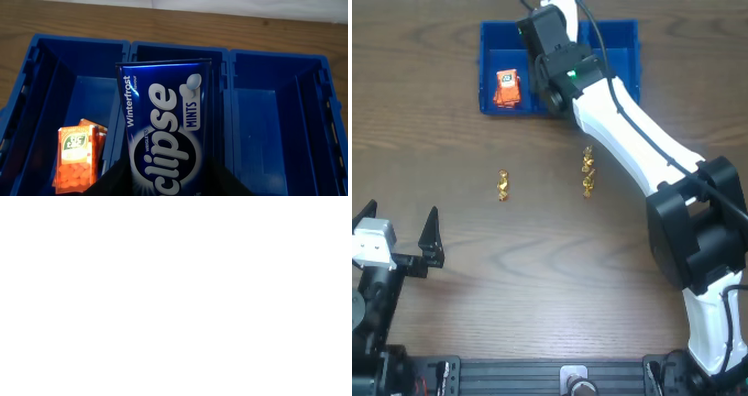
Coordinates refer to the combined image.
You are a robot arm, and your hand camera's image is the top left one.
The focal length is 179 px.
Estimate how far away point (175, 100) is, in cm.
7.0
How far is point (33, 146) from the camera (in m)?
0.173
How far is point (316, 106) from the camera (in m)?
0.177
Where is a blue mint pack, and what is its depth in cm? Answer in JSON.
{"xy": [164, 137], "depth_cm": 7.1}
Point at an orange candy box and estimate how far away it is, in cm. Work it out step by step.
Location: (77, 158)
Opposite edges: (57, 158), (97, 160)
Span in pixels = √((97 - 57)² + (160 - 158)²) = 40 px
Real span ≈ 4.0 cm
Depth = focal length · real span / span in pixels = 179 · 4.0 / 40 = 17.9 cm
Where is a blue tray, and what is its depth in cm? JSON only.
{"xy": [272, 125], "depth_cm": 23.6}
